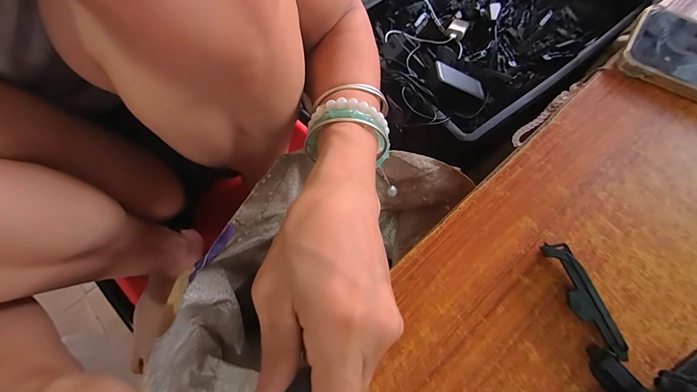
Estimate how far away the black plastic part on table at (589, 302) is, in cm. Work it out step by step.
Edge pixels: (554, 244), (621, 360)
Actual size ≈ 8.8 cm
Size in pixels = √((621 - 554)² + (360 - 244)²) = 134 px
Focal length ≈ 310 px
Depth = focal length · actual size / size in pixels = 310 · 8.8 / 134 = 20.4 cm
